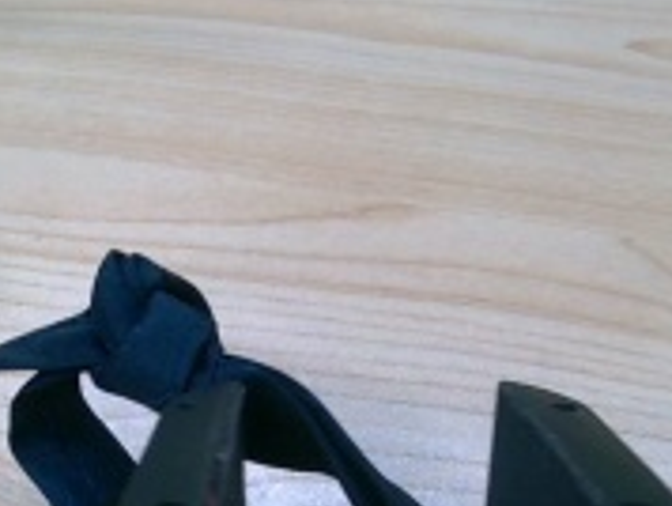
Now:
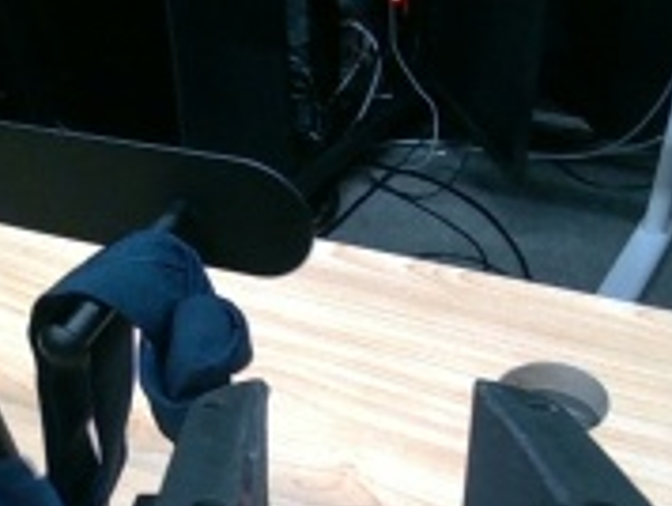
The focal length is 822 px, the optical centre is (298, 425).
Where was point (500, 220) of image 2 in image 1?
out of view
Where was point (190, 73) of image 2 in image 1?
out of view
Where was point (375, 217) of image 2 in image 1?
out of view
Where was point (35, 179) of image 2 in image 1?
out of view
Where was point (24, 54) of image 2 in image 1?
out of view
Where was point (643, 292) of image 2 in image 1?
out of view
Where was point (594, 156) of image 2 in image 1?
out of view
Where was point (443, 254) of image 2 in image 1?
out of view
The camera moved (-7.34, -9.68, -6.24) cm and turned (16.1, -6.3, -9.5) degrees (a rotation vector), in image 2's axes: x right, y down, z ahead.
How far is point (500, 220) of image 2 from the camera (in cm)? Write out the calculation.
In image 1: out of view, so can't triangulate
Depth by eye ≈ 167.3 cm
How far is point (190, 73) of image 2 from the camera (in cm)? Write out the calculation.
In image 1: out of view, so can't triangulate
Depth by eye ≈ 132.0 cm
